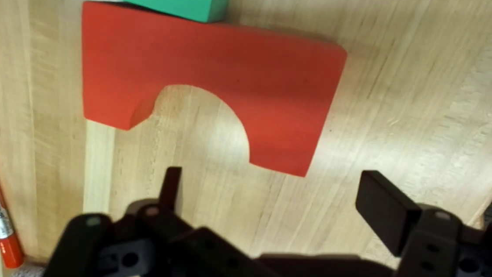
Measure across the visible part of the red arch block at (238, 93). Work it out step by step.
Real size ≈ 14.8 cm
Endpoints: (83, 61), (327, 112)
Size in pixels = √((327 − 83)² + (112 − 61)²) = 249 px
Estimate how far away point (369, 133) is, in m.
0.204
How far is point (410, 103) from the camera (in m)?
0.191
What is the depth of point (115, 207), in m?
0.291
